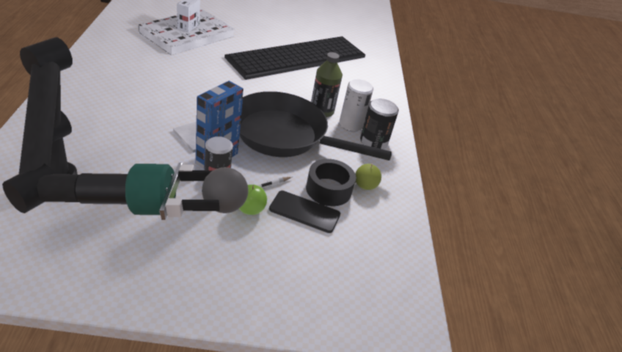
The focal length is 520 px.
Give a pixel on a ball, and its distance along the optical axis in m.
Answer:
(226, 188), 0.730 m

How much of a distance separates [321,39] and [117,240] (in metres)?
0.995

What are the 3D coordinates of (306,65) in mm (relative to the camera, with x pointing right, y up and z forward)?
(-12, 329, 1562)

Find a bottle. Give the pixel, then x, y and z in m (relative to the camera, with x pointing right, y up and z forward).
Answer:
(327,85), at (0.042, 0.229, 1.326)

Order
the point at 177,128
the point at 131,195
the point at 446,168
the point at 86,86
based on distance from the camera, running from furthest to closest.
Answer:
the point at 446,168, the point at 86,86, the point at 177,128, the point at 131,195

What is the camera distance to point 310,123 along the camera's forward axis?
1.343 m

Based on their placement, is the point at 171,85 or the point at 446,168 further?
the point at 446,168

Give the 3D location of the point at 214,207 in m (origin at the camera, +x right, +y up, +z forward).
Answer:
(-0.134, -0.043, 0.731)

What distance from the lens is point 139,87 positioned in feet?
4.455

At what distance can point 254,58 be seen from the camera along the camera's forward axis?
153.5cm

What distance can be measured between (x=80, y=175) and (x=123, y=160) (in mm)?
395

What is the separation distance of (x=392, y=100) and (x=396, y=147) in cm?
23.0

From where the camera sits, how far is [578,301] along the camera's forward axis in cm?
207.2

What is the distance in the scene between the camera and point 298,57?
1581 millimetres

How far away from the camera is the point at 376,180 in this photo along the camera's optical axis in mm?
1160

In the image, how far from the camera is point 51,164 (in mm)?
999

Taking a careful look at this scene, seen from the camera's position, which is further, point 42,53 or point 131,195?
point 42,53

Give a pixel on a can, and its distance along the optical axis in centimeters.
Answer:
(356, 105), 130.3 centimeters

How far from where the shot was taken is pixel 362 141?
4.323 ft

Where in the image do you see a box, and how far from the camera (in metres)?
[218, 117], 1.081 metres

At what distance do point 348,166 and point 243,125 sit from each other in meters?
0.301
